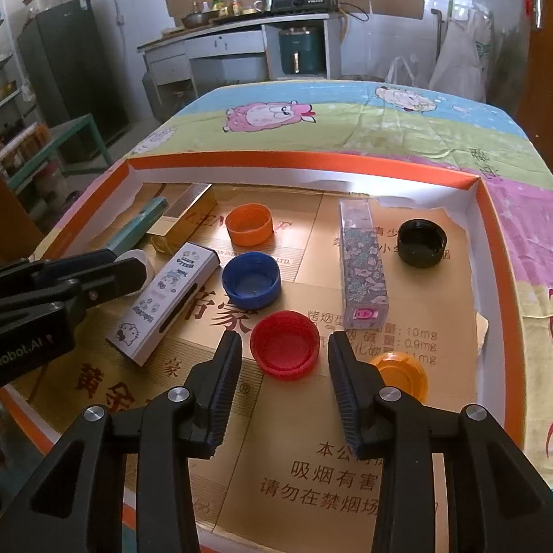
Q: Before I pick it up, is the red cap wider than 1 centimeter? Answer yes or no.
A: Yes
